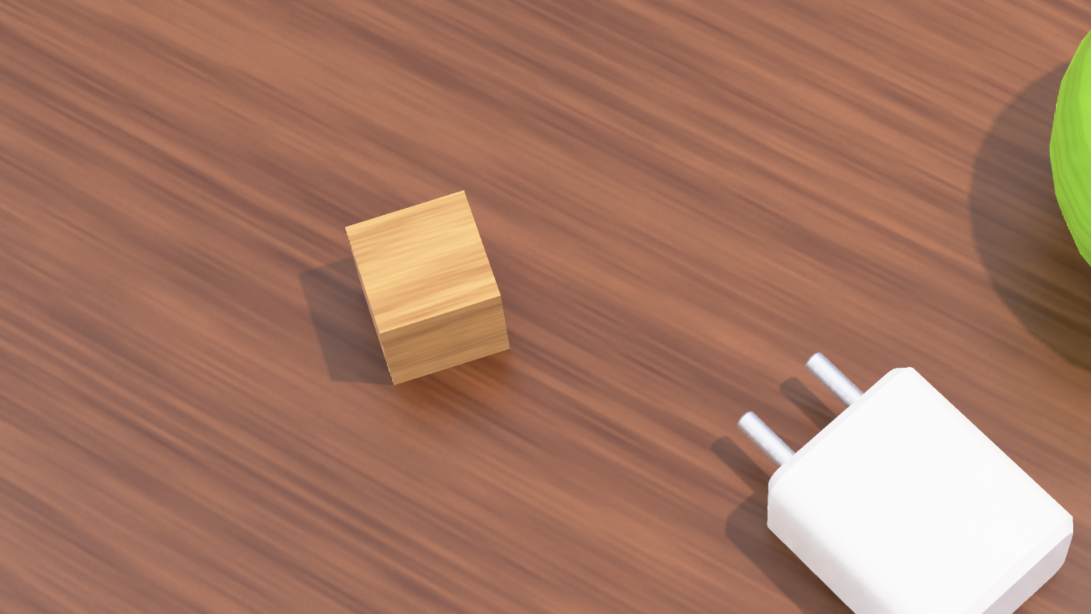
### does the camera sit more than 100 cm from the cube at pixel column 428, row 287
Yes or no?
No.

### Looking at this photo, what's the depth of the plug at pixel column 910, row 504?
Depth: 52.5 cm.

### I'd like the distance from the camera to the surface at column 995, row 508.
That's 52.3 cm.

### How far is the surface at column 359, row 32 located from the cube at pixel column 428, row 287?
The distance is about 8.3 cm.

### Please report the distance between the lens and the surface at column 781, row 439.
Around 54.5 cm.

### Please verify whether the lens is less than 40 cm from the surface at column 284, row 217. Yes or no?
No.

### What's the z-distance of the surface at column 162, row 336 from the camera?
That's 57.9 cm.

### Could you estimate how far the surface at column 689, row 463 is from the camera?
55.9 cm, roughly.

